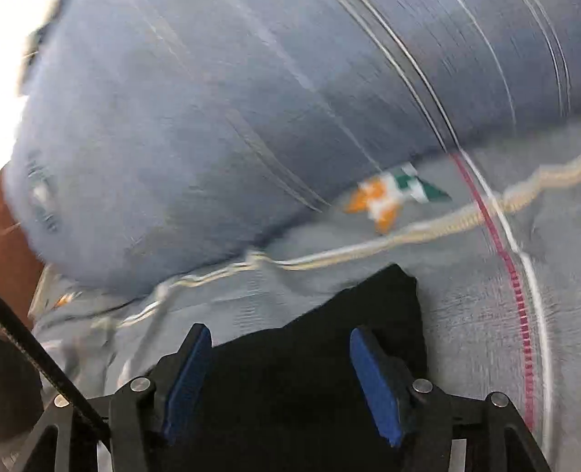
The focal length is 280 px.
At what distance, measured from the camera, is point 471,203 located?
18.5 centimetres

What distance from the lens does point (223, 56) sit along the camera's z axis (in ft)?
0.688

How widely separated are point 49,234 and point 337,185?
1.830 ft

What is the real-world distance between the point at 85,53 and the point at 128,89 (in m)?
0.099

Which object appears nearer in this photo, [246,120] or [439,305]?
[439,305]

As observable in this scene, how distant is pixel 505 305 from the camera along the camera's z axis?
0.403 feet

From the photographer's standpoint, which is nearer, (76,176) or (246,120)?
(246,120)

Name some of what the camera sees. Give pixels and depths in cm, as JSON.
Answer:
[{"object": "pants", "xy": [375, 302], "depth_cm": 17.0}, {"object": "pillow", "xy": [216, 101], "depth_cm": 23.5}]

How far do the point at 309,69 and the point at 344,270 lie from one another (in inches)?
6.76

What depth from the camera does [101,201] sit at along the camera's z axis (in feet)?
1.096

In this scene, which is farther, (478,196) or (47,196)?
(47,196)

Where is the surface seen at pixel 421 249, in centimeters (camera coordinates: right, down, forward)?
(9.8, 0.9, 19.4)

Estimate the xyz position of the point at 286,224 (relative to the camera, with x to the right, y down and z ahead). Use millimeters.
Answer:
(-4, -13, 315)

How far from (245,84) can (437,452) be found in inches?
10.54

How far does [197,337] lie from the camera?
10.3cm

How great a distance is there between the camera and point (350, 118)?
225 millimetres

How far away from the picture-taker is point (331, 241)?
0.864ft

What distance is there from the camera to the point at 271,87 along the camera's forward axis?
22.0 centimetres
